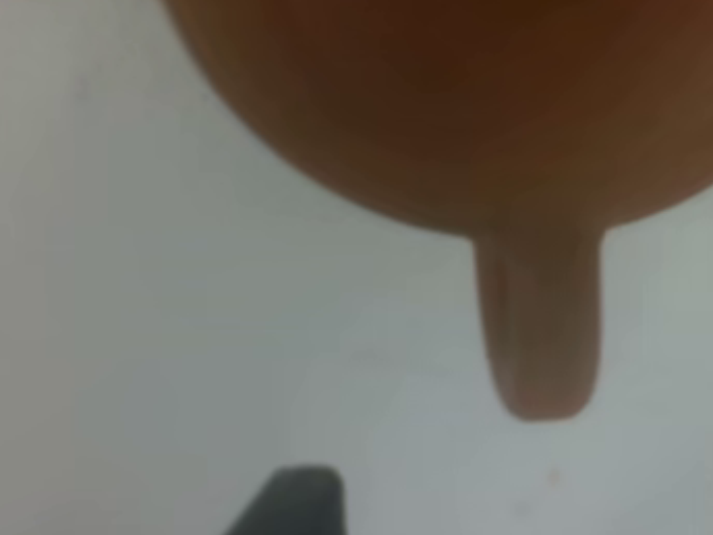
the depth at point (301,256) in centimeters?
=> 20 cm.
the depth at point (369,243) in centimeters?
=> 20 cm.
the depth at point (272,494) in centimeters?
=> 11 cm.
the depth at point (127,303) in centimeters?
=> 20 cm.
the depth at point (71,23) in centimeters?
=> 18 cm.
the depth at point (38,123) in centimeters?
=> 19 cm.
How far from the camera would you say point (626,262) is in centimeters?
=> 20 cm.
how far is it point (369,243) to point (38,123)
Give it in centimeters.
=> 5 cm.
